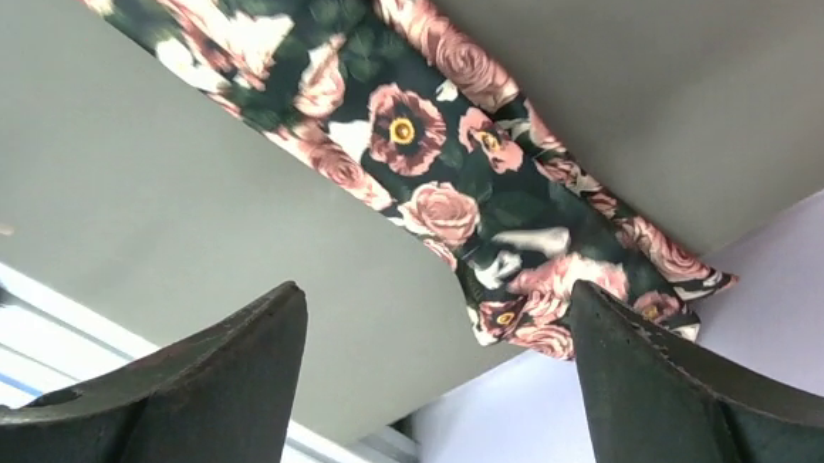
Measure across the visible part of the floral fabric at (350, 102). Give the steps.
Real size: about 6.2 cm
Edges: (301, 161), (432, 5)
Size in the image = sqrt((432 - 301)^2 + (161 - 5)^2) = 204 px
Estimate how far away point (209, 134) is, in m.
0.174
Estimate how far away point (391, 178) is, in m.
0.171
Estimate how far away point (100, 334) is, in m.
0.224
